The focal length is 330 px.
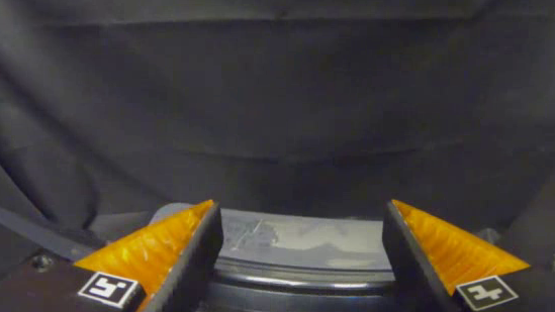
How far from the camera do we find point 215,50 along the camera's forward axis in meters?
0.50

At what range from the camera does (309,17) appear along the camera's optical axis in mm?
444

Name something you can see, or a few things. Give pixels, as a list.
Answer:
- washing machine (302, 296)

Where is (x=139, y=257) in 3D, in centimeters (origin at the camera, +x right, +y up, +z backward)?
(-5.0, -4.4, -10.8)

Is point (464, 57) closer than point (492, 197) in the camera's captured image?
Yes

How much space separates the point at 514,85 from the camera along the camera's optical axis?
1.724ft

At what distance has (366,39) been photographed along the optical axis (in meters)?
0.47

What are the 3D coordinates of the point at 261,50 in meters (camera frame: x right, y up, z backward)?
(-0.028, 0.188, -0.497)

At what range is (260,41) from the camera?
0.48m

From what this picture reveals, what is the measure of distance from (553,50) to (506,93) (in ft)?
0.49

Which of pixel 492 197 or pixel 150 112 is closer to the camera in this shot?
pixel 150 112

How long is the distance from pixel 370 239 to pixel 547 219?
196 mm

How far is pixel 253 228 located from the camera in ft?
1.26

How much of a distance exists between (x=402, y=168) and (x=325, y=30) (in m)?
0.41

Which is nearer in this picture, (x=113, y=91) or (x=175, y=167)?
(x=113, y=91)

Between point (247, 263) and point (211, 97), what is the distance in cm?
35.7

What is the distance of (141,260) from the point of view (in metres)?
0.11

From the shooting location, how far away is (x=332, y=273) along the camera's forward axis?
33.3 centimetres
